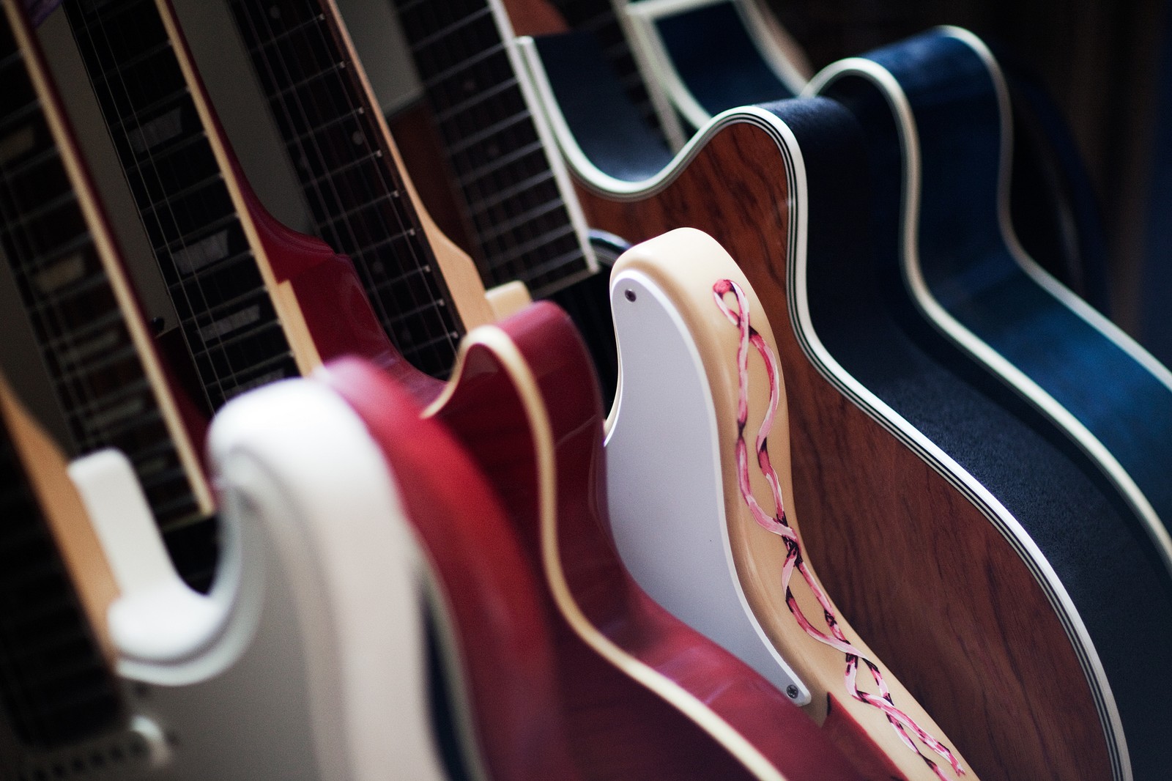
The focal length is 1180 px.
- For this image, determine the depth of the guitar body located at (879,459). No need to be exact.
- 52 cm
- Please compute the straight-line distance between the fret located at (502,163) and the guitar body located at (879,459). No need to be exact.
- 22 cm
